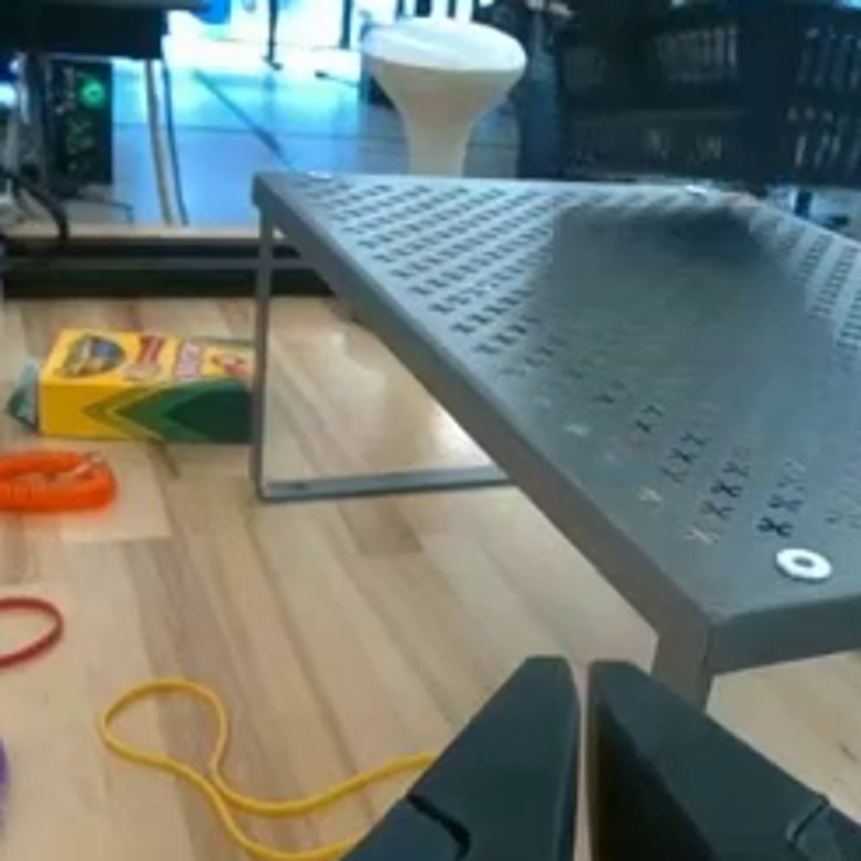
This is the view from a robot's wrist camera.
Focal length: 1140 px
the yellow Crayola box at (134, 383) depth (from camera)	0.52 m.
